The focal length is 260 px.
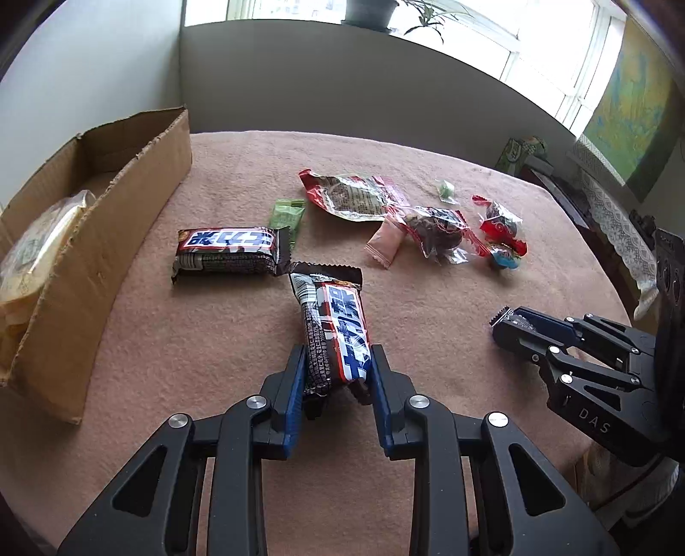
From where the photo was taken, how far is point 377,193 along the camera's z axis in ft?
0.735

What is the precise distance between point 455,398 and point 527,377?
71 mm

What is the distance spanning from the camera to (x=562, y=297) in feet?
0.680

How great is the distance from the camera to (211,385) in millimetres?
112

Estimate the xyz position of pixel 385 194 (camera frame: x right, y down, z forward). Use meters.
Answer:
(0.045, -0.083, 0.233)

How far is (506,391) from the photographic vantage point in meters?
0.137

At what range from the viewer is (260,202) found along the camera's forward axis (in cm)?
20.2

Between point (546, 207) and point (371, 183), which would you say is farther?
point (546, 207)

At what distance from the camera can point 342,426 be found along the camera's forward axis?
0.114m

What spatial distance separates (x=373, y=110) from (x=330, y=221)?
662mm

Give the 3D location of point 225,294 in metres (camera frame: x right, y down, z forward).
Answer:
(-0.066, 0.006, 0.145)

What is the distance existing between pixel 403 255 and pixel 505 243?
11.5cm

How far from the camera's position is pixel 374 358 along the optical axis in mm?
109

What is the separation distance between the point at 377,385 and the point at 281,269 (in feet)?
0.303

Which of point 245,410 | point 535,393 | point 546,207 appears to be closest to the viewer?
point 245,410

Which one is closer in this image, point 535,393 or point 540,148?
point 535,393

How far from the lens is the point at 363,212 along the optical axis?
0.210 meters

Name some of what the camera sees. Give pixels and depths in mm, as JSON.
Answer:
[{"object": "chocolate bar", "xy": [332, 329], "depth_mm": 114}]
